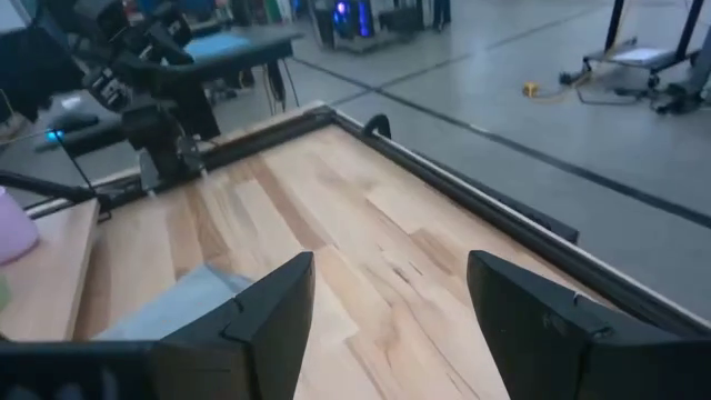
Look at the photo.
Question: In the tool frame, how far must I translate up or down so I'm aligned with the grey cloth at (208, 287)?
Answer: The up/down offset of the grey cloth at (208, 287) from the tool axis, in the gripper's frame, is 8.3 inches down.

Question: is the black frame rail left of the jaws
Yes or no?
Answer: No

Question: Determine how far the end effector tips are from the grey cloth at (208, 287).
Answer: The separation between the fingertips and the grey cloth measures 16.5 inches.

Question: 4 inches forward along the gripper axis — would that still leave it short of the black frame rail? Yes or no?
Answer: Yes

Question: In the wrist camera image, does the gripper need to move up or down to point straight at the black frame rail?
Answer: To point right at the black frame rail, the image-frame shift for the gripper is down.

